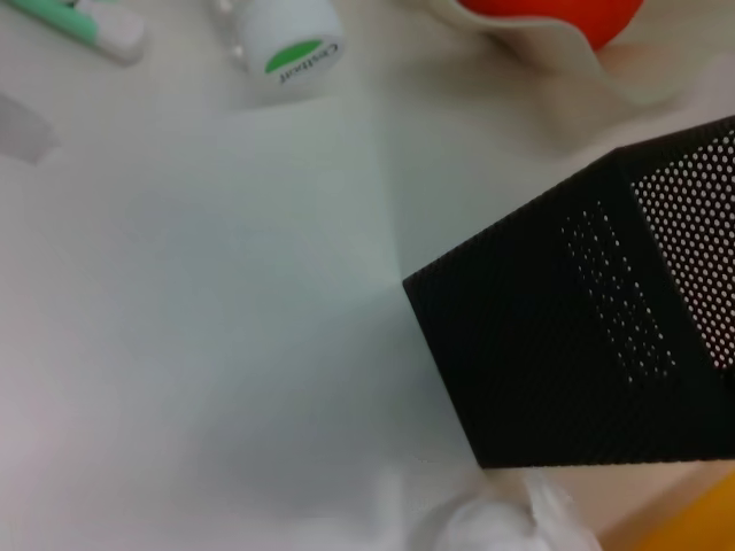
### Give the depth of the paper ball at pixel (505, 521) relative to the camera. Report lengths in centimeters. Round it. Say it as you would aloud.
Twenty-four centimetres.

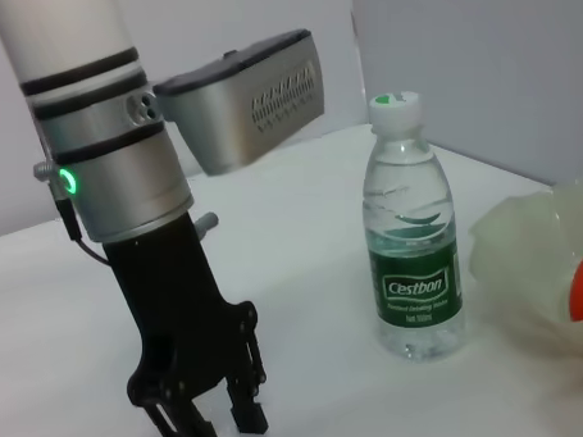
### Give the depth of the point at (27, 162) relative to the camera. Report lengths in centimeters. Round it. Say it as you would aloud.
Ninety centimetres.

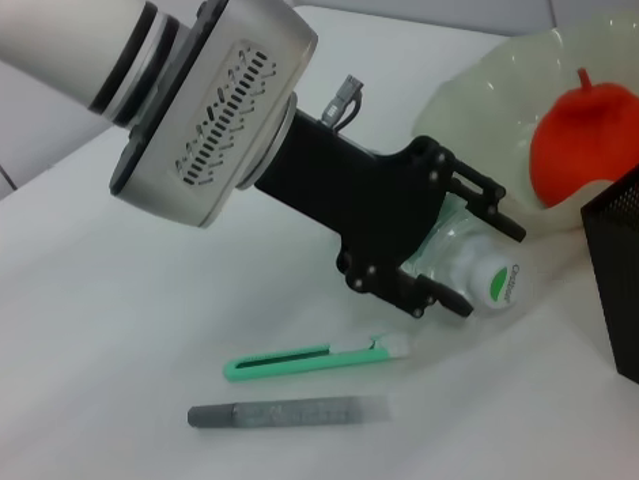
### Give the depth of the bottle at pixel (492, 282) relative to the camera. Report lengths in centimeters. Round it. Say it as you would aloud.
Forty-six centimetres.

